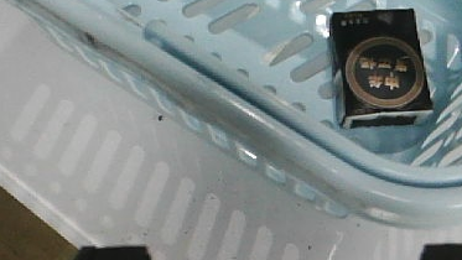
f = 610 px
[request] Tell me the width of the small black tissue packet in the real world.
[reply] Roughly 56 mm.
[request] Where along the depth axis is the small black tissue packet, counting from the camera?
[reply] It's 375 mm away.
